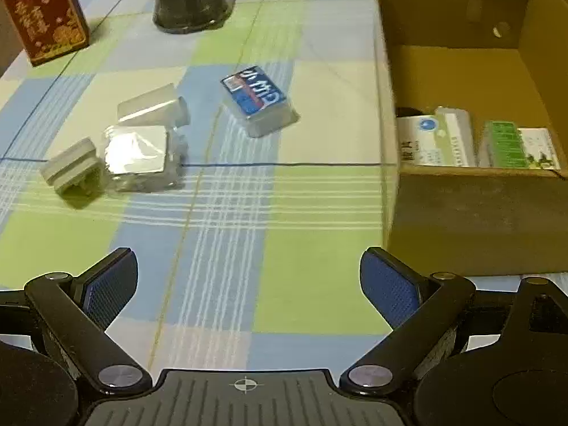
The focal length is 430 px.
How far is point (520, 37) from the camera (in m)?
0.467
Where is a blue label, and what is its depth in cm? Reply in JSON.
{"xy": [253, 92], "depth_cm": 46.3}
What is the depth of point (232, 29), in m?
0.621
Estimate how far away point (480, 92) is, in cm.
44.5
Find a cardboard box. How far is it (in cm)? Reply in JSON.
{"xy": [482, 37], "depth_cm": 48.5}
